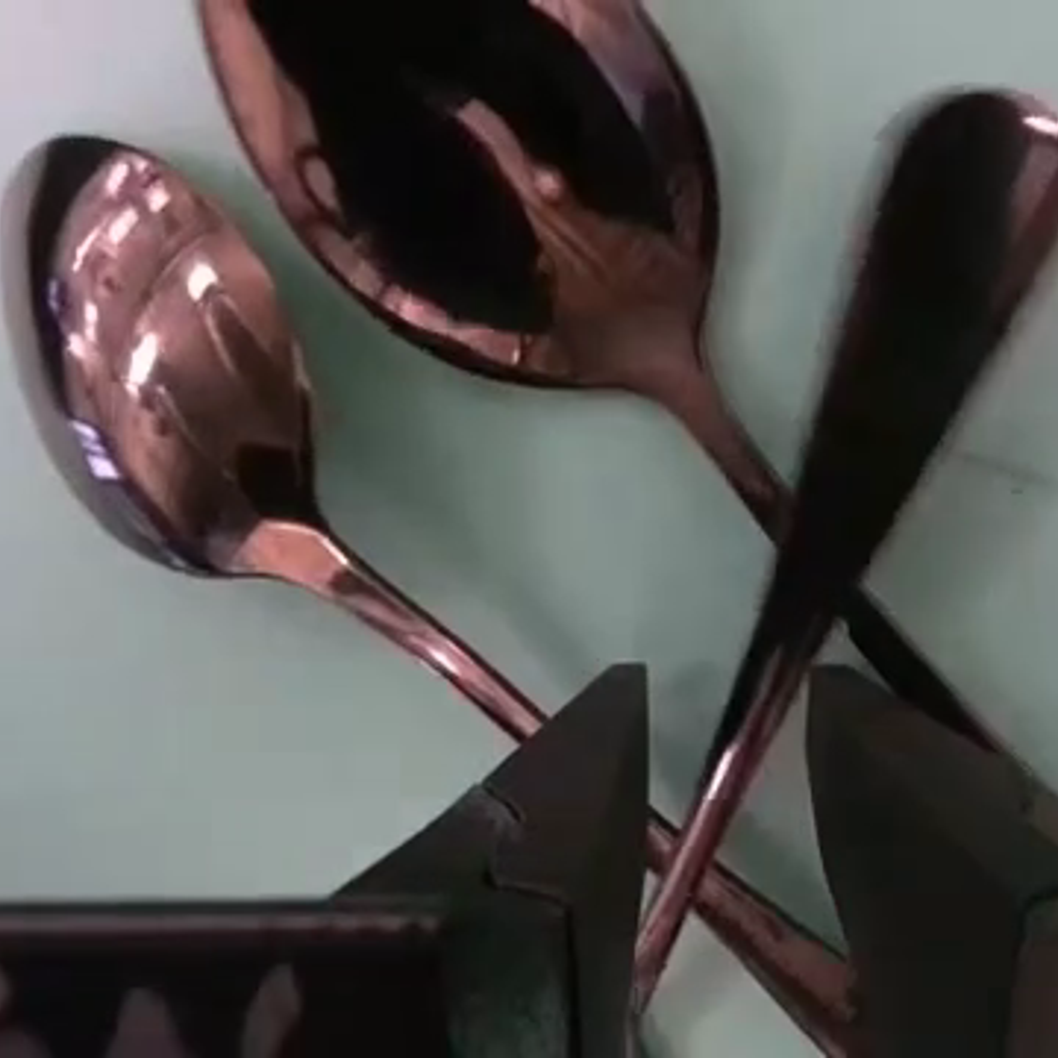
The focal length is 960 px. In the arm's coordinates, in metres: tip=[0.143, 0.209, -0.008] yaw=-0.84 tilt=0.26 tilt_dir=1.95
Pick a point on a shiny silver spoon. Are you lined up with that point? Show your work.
Shiny silver spoon: pixel (148, 324)
Spot straight below the gripper: (731, 703)
Gap right in the picture ≈ -0.058 m
Gap up in the picture ≈ 0.043 m
Picture right, in the arm's axes = (cos(yaw), sin(yaw)) = (cos(-0.84), sin(-0.84)) = (0.667, -0.745)
Picture up, in the arm's axes = (-sin(yaw), cos(yaw)) = (0.745, 0.667)
Move = gap right × picture right + gap up × picture up = -0.058 × (0.667, -0.745) + 0.043 × (0.745, 0.667) = (-0.007, 0.072) m
Goal = tip + move = (0.143, 0.209) + (-0.007, 0.072) = (0.136, 0.281) m
Length of the move = √((-0.007)² + 0.072²) = 0.072 m
Lined up (within 0.02 m)? 0.072 ≥ 0.02, so no
